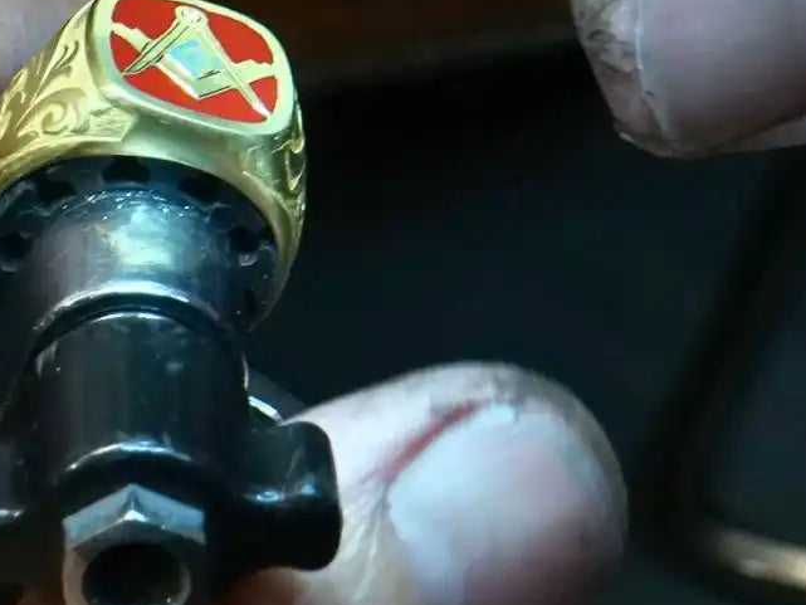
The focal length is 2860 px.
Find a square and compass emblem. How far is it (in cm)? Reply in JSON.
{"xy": [198, 58], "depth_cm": 20.5}
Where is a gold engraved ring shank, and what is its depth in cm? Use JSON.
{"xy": [152, 107], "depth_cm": 20.0}
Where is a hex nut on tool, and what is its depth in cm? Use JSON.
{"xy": [131, 561], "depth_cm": 18.6}
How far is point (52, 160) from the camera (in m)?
0.203
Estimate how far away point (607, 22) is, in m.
0.230
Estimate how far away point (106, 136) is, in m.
0.200
